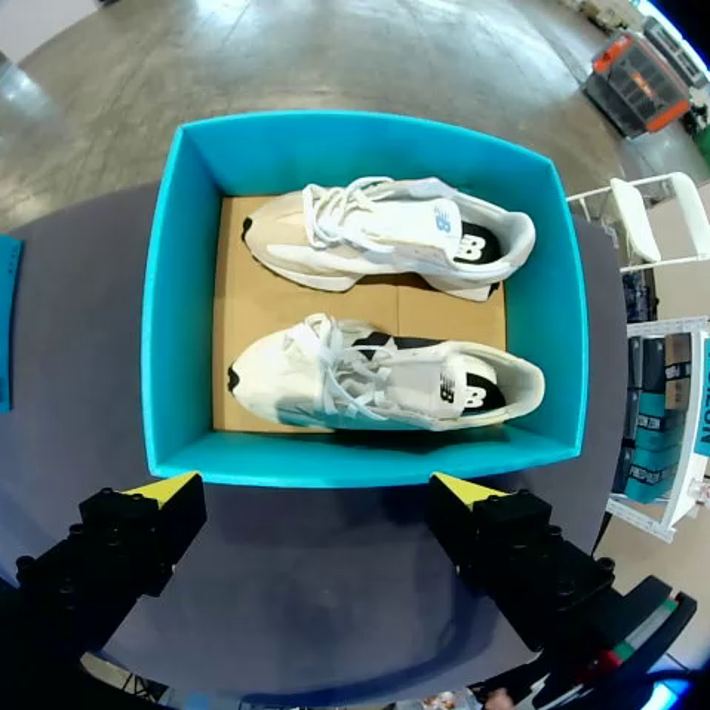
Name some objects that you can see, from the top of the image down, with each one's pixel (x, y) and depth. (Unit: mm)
1. teal cardboard box: [208, 160], 253 mm
2. white sneaker: [328, 239], 249 mm
3. white sneaker: [325, 371], 248 mm

